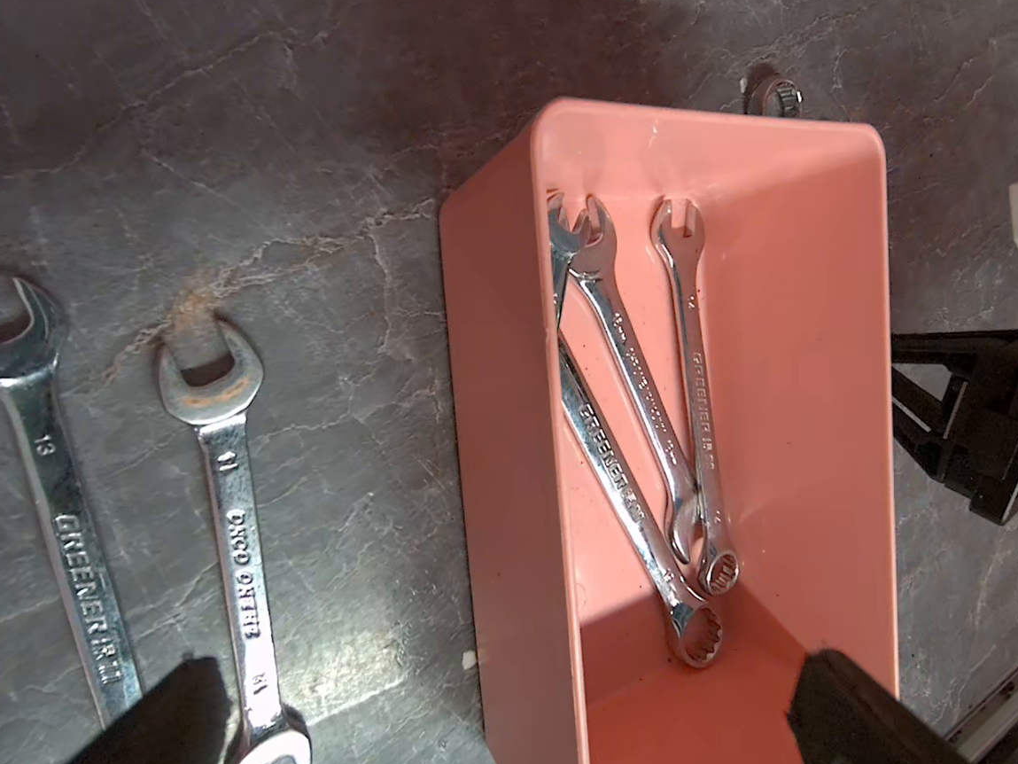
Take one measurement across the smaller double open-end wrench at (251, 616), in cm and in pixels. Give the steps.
Actual span ≈ 12.8 cm
Opposite edges: (207, 360), (277, 762)
Span in the image = √((277 − 207)² + (762 − 360)²) = 408 px
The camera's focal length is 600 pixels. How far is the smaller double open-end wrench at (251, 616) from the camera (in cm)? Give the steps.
Depth = focal length × actual span / span in the image = 600 × 12.8 / 408 = 18.8 cm
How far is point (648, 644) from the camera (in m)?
0.28
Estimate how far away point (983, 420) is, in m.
0.27
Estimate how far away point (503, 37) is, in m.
0.24
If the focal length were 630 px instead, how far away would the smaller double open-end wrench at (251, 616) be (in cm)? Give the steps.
Depth = focal length × actual span / span in the image = 630 × 12.8 / 408 = 19.8 cm
